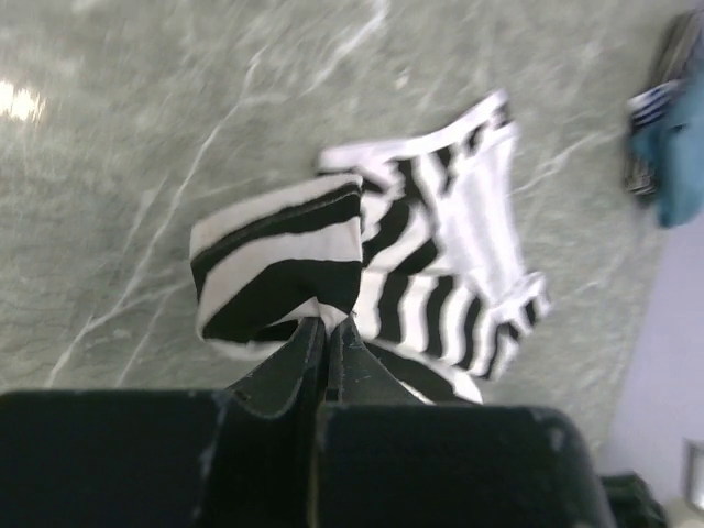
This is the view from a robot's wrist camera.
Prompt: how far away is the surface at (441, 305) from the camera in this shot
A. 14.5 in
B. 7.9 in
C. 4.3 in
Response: A

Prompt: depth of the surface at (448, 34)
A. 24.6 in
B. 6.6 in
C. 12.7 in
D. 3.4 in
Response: C

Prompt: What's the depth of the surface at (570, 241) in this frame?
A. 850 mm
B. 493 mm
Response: B

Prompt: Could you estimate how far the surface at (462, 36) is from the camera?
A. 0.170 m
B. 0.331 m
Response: B

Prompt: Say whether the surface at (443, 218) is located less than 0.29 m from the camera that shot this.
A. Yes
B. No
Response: B

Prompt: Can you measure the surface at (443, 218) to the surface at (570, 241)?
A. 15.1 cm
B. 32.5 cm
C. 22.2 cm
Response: C

